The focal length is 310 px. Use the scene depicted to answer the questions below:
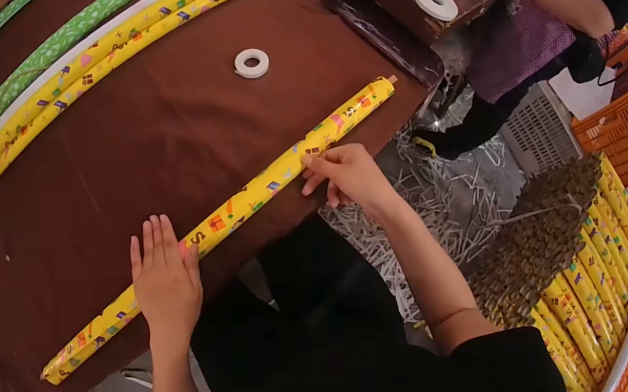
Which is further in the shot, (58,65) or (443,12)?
(443,12)

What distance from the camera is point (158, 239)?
13.67 inches

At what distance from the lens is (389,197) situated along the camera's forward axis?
1.178 feet

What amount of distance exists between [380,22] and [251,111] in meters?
0.30

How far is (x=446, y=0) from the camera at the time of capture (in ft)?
1.41

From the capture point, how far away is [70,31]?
390 millimetres

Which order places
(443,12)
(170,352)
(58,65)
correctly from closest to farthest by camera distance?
1. (170,352)
2. (58,65)
3. (443,12)

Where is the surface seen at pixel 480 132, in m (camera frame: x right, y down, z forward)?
(0.624, -0.230, 1.012)

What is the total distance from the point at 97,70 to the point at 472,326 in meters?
0.64

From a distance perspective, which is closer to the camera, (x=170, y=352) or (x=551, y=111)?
(x=170, y=352)

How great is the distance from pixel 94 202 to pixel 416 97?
0.53m

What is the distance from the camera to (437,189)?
1268mm

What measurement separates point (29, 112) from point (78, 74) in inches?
4.36

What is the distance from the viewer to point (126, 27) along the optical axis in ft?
1.24

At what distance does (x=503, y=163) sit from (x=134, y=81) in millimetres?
1582

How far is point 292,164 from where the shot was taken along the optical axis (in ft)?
1.28

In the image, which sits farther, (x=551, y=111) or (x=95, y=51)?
(x=551, y=111)

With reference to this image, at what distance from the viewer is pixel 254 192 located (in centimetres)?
37.5

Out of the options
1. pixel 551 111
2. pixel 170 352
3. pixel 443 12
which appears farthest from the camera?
pixel 551 111

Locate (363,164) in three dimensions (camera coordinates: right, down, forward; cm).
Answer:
(6.1, -3.8, 37.3)

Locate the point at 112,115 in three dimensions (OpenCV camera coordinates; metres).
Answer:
(-0.311, -0.127, 0.395)

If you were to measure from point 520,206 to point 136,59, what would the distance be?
1.08m

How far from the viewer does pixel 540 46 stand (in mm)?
539
